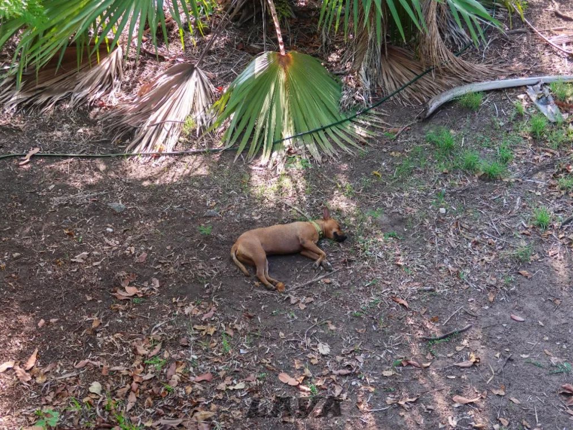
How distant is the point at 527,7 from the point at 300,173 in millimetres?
4436

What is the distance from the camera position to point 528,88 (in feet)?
21.1

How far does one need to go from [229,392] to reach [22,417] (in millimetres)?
1444

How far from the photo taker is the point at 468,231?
5299mm

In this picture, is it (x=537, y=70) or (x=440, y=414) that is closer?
(x=440, y=414)

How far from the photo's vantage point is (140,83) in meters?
7.06

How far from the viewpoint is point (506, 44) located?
23.3ft

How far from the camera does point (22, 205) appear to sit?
5503 mm

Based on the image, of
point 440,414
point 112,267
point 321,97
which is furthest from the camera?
point 321,97

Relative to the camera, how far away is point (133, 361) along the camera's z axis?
4195 mm

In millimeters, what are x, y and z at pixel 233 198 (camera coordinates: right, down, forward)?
(-571, -172, 5744)

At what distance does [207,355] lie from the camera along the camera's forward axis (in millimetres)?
4284

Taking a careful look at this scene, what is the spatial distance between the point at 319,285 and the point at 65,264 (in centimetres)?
233

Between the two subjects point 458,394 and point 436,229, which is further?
point 436,229

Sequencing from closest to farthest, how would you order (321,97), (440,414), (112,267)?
(440,414)
(112,267)
(321,97)

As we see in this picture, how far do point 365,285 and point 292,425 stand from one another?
1.53 meters

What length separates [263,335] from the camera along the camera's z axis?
4.47 meters

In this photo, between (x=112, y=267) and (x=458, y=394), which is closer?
(x=458, y=394)

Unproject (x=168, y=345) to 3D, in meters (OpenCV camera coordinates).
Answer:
(-0.95, 1.05, 4.33)

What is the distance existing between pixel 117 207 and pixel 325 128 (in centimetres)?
244

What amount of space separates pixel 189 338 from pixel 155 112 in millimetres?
3109

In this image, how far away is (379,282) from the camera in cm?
491

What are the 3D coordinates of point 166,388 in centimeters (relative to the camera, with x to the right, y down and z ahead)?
(-90, 130, 401)
